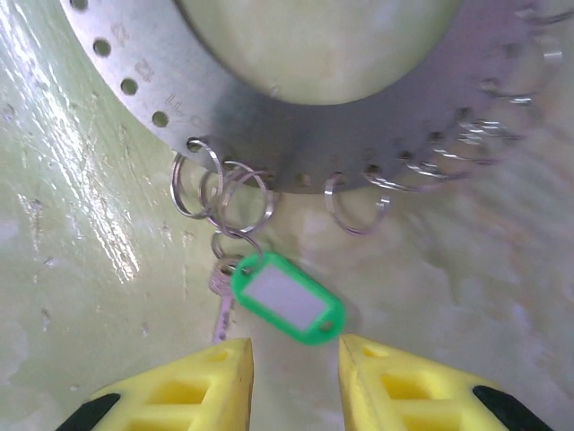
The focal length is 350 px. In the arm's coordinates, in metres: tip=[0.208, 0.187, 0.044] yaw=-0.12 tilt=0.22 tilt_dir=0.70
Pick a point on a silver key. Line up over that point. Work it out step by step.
Silver key: pixel (221, 282)
Where the gripper would land: (280, 292)
Offset right in the image ≈ -0.021 m
Offset up in the image ≈ 0.007 m
Image right, in the arm's axes = (cos(yaw), sin(yaw)) = (cos(-0.12), sin(-0.12)) = (0.993, -0.120)
Image up, in the arm's axes = (-sin(yaw), cos(yaw)) = (0.120, 0.993)
Move = offset right × image right + offset up × image up = -0.021 × (0.993, -0.120) + 0.007 × (0.120, 0.993) = (-0.020, 0.009) m
Target = tip + move = (0.208, 0.187) + (-0.020, 0.009) = (0.188, 0.196) m
Distance to move = √((-0.020)² + 0.009²) = 0.022 m
Lined up before the move (within 0.02 m)? 0.022 ≥ 0.02, so no
